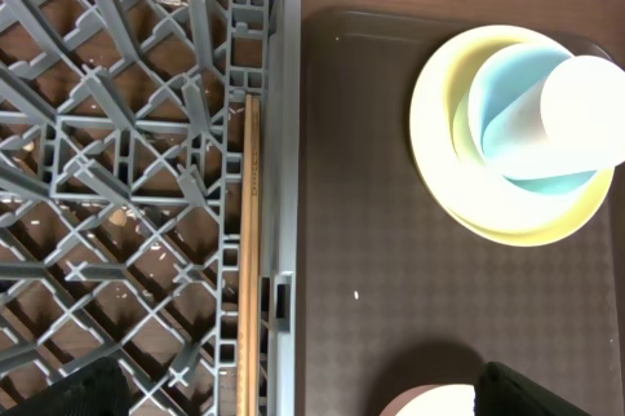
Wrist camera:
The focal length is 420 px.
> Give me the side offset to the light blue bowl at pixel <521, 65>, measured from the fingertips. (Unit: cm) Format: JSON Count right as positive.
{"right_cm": 16.7}
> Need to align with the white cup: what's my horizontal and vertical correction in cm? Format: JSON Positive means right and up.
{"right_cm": 16.9, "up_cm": 1.4}
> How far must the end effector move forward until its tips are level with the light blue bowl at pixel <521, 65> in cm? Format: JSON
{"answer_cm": 27.1}
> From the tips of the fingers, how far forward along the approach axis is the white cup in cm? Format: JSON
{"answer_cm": 19.7}
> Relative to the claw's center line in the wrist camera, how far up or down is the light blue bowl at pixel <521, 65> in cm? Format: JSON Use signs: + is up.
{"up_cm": 4.8}
